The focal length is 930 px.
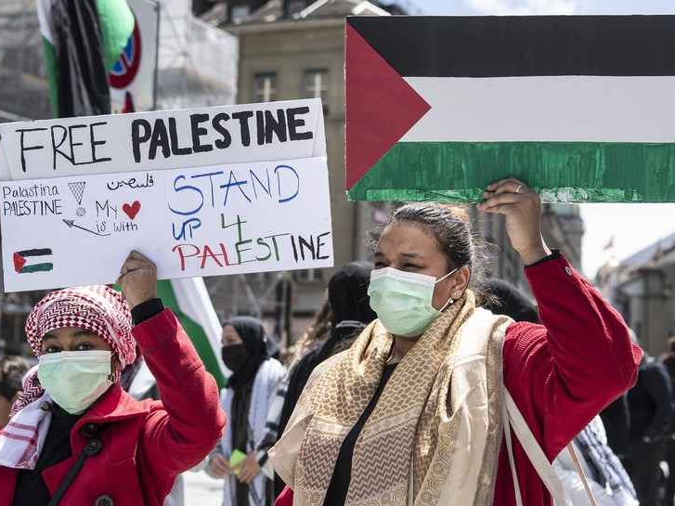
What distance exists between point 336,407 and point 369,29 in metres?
1.04

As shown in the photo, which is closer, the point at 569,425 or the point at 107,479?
the point at 569,425

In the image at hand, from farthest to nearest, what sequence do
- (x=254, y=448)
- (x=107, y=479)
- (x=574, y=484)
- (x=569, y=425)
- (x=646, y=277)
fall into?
(x=646, y=277) → (x=254, y=448) → (x=574, y=484) → (x=107, y=479) → (x=569, y=425)

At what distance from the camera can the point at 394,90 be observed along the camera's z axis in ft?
8.48

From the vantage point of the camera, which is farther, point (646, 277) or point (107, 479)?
point (646, 277)

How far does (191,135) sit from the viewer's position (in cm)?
291

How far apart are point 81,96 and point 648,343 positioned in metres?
44.8

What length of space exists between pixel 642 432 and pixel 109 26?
504 centimetres

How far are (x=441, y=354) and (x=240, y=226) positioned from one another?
76 centimetres

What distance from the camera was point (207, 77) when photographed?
27.4 m

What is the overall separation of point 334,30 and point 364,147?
29407 mm

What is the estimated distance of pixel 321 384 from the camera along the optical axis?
2615 millimetres

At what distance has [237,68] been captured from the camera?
3173 cm

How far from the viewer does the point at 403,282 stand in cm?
257

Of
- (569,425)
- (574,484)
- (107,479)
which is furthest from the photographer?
(574,484)

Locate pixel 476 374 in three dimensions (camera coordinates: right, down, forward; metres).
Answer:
(0.35, 0.30, 2.32)

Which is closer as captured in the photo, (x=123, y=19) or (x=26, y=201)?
(x=26, y=201)

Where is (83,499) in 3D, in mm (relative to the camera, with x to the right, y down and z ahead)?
(-725, 701, 2660)

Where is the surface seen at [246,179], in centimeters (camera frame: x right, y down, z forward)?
(-28, -22, 286)

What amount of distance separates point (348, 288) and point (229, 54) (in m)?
26.5

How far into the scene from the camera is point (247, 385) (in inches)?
223

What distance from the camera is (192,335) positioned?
5.82 m

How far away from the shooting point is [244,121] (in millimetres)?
2876
